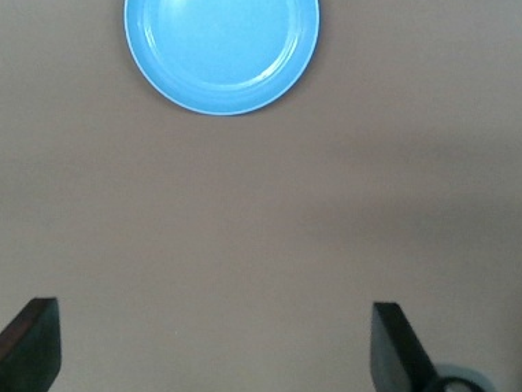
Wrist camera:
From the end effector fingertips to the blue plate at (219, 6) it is seventeen inches.
